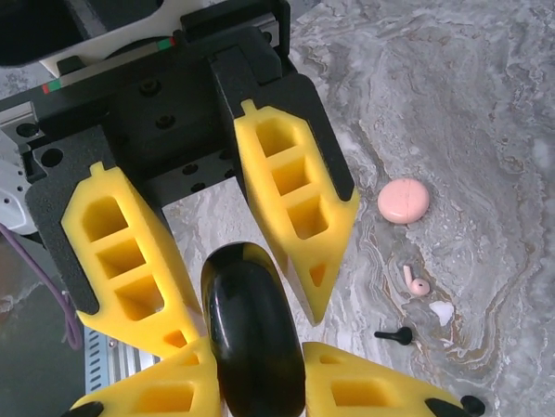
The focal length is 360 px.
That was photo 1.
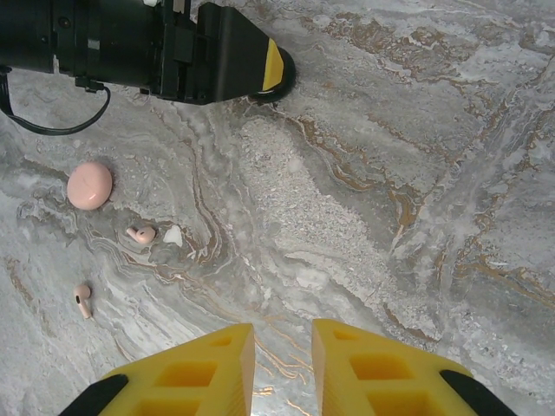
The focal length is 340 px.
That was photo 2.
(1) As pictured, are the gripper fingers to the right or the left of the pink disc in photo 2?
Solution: Right.
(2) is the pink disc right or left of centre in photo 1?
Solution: Right.
